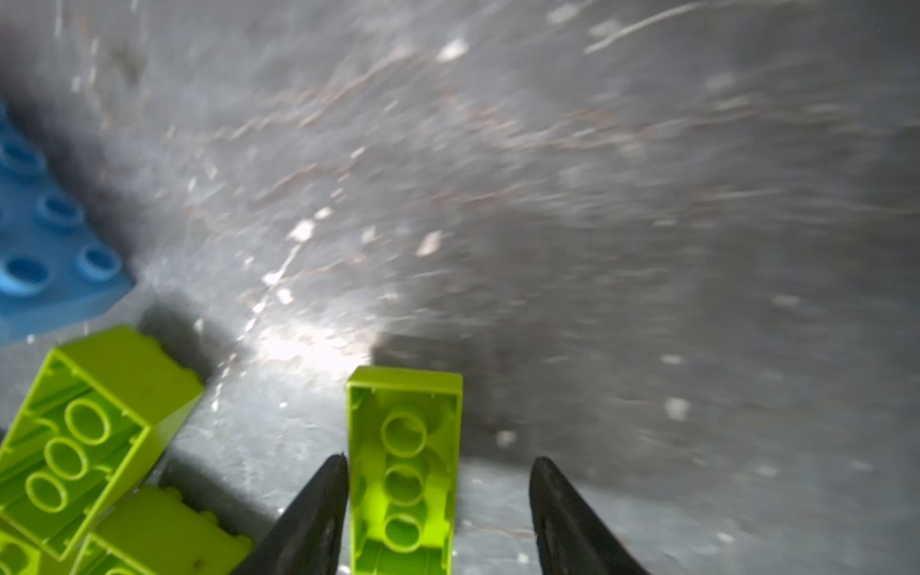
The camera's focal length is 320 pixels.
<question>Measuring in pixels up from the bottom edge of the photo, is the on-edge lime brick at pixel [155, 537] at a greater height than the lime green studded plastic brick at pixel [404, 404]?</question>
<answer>no</answer>
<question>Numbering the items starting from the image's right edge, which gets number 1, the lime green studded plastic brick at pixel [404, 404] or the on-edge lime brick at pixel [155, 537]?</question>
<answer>the lime green studded plastic brick</answer>
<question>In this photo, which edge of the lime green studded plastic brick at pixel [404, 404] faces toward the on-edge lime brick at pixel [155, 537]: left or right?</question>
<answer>left</answer>
